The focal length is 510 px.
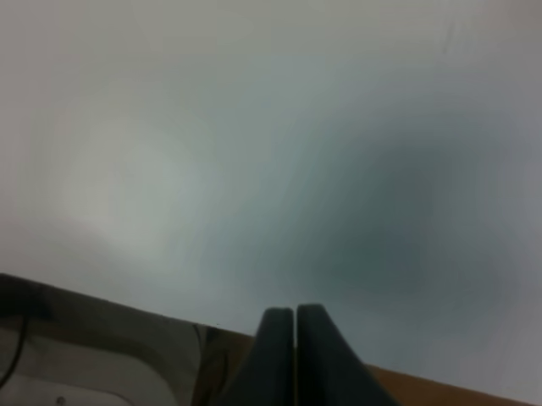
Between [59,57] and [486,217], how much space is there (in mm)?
236

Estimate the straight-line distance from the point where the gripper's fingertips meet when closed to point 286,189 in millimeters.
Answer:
156

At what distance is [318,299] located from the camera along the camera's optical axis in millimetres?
277

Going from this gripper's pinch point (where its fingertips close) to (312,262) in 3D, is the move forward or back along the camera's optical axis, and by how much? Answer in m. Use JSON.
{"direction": "forward", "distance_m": 0.156}

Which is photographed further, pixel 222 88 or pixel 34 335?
pixel 34 335

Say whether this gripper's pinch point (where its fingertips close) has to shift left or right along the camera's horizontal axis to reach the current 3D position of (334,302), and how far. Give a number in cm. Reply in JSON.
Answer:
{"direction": "right", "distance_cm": 3.1}

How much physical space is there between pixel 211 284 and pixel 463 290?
0.448 feet

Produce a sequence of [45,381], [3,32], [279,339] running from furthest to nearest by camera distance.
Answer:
[45,381]
[3,32]
[279,339]

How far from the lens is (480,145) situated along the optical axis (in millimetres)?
277

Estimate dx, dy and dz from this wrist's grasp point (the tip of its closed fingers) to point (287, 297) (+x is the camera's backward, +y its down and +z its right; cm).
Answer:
(-15.6, 2.0, 0.5)

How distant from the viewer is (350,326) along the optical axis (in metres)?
0.279

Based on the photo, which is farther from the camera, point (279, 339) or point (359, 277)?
point (359, 277)

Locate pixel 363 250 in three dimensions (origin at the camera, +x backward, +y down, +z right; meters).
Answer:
(-0.277, 0.025, 0.049)

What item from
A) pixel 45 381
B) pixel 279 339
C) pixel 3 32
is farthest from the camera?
pixel 45 381

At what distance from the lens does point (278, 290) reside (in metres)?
0.275

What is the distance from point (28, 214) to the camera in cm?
26.4

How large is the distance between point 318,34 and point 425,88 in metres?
0.063

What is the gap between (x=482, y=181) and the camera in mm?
279

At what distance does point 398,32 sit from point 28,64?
0.188 m

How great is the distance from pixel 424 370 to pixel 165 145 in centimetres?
18.5

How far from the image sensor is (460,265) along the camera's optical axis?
0.922 ft

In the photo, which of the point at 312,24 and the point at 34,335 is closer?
the point at 312,24

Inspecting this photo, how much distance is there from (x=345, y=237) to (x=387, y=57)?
0.097 metres

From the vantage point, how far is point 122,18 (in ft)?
0.853

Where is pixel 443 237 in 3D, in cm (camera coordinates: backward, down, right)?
(-27.9, 1.8, 9.2)

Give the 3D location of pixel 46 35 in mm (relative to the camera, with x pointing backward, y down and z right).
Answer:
(-259, -84, -112)

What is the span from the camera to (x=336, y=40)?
268 mm
